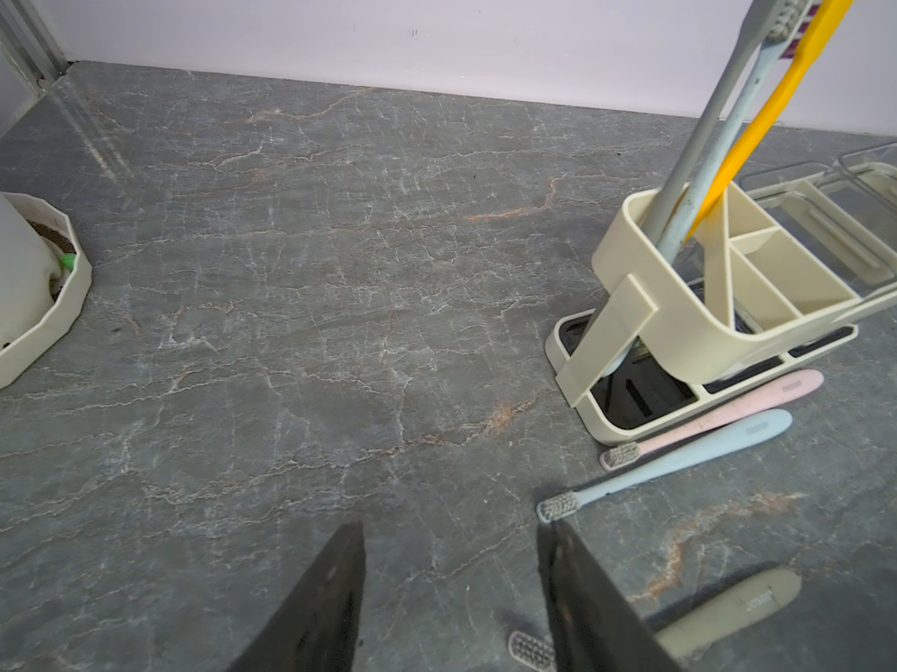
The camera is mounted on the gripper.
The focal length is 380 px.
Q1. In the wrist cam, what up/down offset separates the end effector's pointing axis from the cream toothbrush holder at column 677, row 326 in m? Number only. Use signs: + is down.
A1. -0.020

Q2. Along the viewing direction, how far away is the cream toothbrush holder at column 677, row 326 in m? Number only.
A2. 0.155

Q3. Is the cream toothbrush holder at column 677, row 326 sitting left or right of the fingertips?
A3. right

